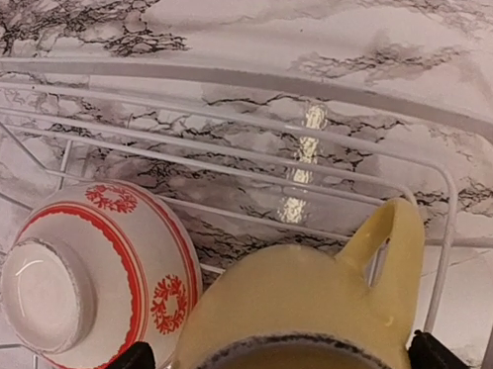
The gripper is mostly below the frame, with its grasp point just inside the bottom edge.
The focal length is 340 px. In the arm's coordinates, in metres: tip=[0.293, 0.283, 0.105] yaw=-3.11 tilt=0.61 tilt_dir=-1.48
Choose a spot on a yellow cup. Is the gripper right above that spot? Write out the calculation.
Yellow cup: pixel (294, 330)
Going straight down, the gripper lands at: (280, 362)
Offset right in the picture ≈ 0.005 m
Offset up in the picture ≈ 0.019 m
Picture right, in the arm's axes = (cos(yaw), sin(yaw)) = (cos(-3.11), sin(-3.11)) = (-1.000, -0.032)
Picture up, in the arm's axes = (-sin(yaw), cos(yaw)) = (0.032, -1.000)
Move = offset right * picture right + offset up * picture up = 0.005 * (-1.000, -0.032) + 0.019 * (0.032, -1.000) = (-0.004, -0.019) m
New position = tip + move = (0.293, 0.283) + (-0.004, -0.019) = (0.289, 0.264) m
Distance to move = sqrt((-0.004)^2 + (-0.019)^2) = 0.019 m
Lined up (within 0.02 m)? 0.019 < 0.02, so yes
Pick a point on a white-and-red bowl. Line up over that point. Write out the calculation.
White-and-red bowl: pixel (96, 291)
Going straight down, the gripper lands at: (280, 362)
Offset right in the picture ≈ -0.074 m
Offset up in the picture ≈ 0.016 m
Picture right, in the arm's axes = (cos(yaw), sin(yaw)) = (cos(-3.11), sin(-3.11)) = (-1.000, -0.032)
Picture up, in the arm's axes = (-sin(yaw), cos(yaw)) = (0.032, -1.000)
Move = offset right * picture right + offset up * picture up = -0.074 * (-1.000, -0.032) + 0.016 * (0.032, -1.000) = (0.075, -0.014) m
New position = tip + move = (0.293, 0.283) + (0.075, -0.014) = (0.368, 0.269) m
Distance to move = sqrt(0.075^2 + (-0.014)^2) = 0.076 m
Already lined up (within 0.02 m)? 0.076 >= 0.02, so no
